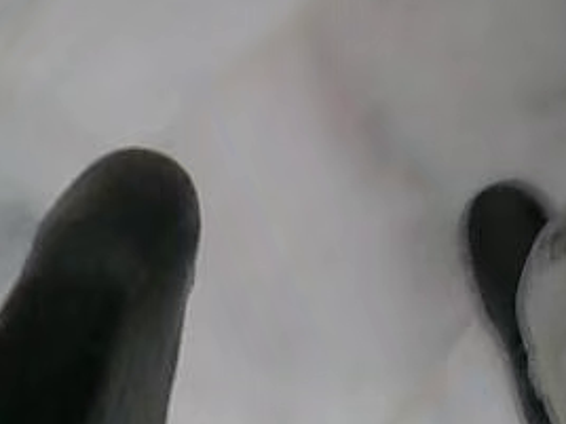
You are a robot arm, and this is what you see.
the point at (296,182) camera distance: 60.7 cm
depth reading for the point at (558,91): 57.7 cm
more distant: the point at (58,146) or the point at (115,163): the point at (58,146)
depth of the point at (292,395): 60.2 cm
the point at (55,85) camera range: 64.2 cm
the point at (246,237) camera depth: 61.2 cm
